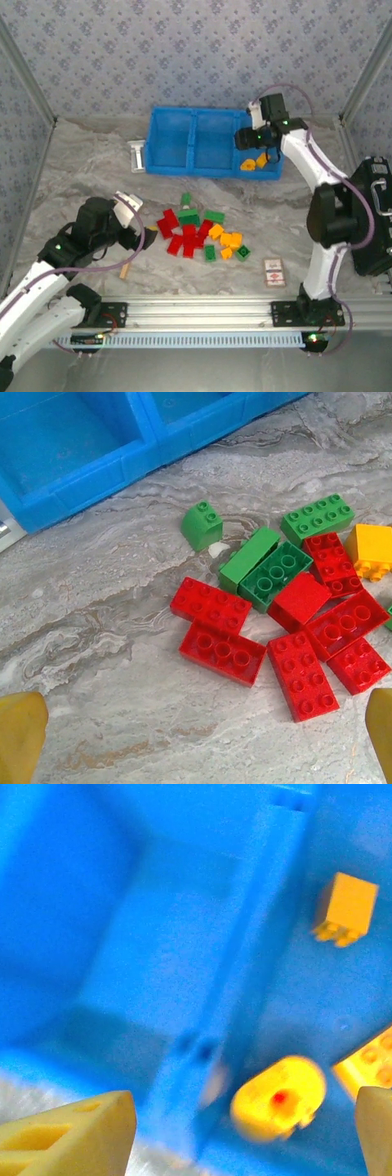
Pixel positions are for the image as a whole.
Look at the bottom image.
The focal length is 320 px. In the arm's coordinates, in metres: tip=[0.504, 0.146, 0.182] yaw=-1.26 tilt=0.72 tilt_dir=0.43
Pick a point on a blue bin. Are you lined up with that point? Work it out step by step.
Blue bin: at (250, 949)
Where the gripper would land if it went straight down: (264, 1086)
Gap right in the picture ≈ 0.000 m
Gap up in the picture ≈ 0.064 m
Picture right, in the arm's axes = (cos(yaw), sin(yaw)) = (cos(-1.26), sin(-1.26)) = (0.306, -0.952)
Picture up, in the arm's axes = (-sin(yaw), cos(yaw)) = (0.952, 0.306)
Move = gap right × picture right + gap up × picture up = 0.000 × (0.306, -0.952) + 0.064 × (0.952, 0.306) = (0.061, 0.020) m
Goal = tip + move = (0.504, 0.146) + (0.061, 0.020) = (0.565, 0.166) m
Distance to move = √(0.061² + 0.020²) = 0.064 m
Lined up (within 0.02 m)? 0.064 ≥ 0.02, so no
